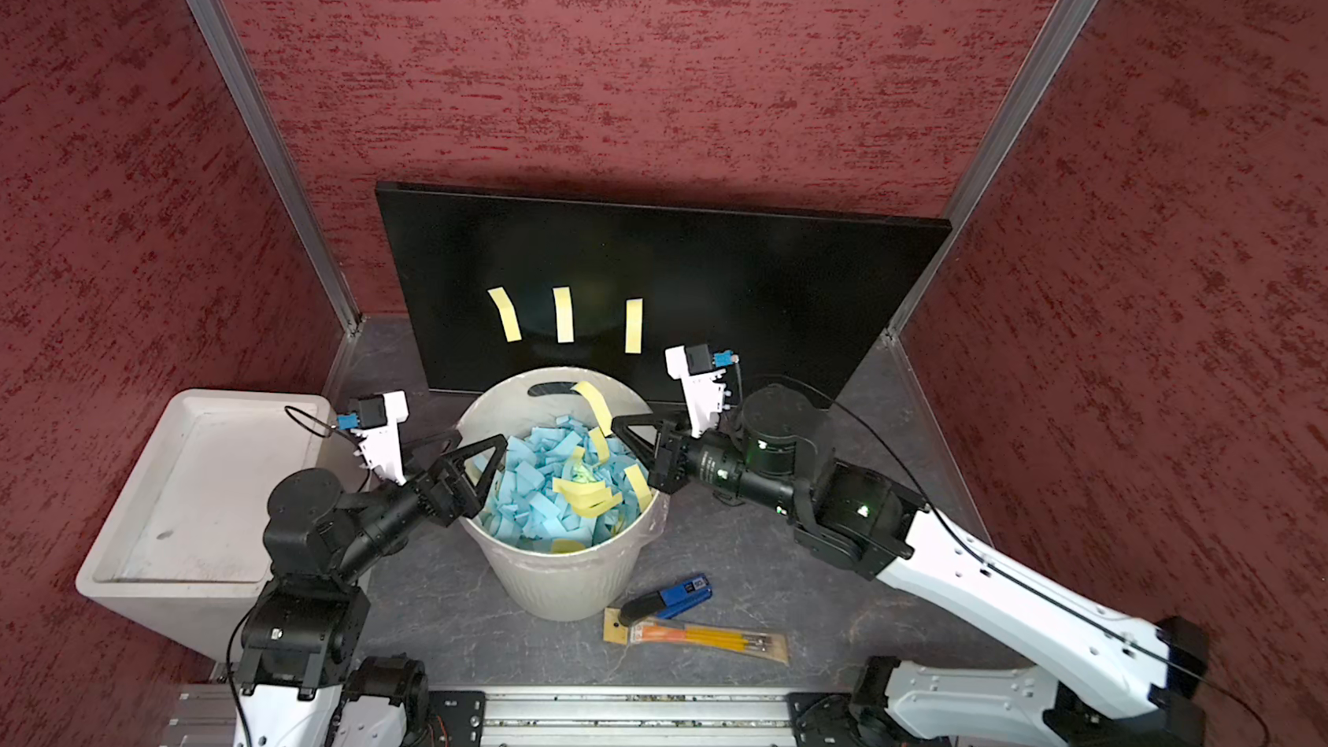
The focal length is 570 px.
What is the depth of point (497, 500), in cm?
75.2
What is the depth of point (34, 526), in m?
0.565
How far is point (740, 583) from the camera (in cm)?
88.0
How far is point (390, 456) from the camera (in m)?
0.553
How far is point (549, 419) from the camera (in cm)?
82.3
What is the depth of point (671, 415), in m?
0.574
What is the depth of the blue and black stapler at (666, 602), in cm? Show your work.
Real span ≈ 15.1 cm
Edges: (619, 617), (714, 587)
Span in the image = sqrt((714 - 619)^2 + (617 - 587)^2) = 100 px
Distance = focal length * real span / span in the image = 570 * 15.1 / 100 = 86.1 cm
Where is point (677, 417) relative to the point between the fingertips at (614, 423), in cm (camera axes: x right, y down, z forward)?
6.2, -1.2, -5.6
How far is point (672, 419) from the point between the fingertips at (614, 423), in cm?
8.5
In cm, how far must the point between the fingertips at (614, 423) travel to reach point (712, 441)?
12.2
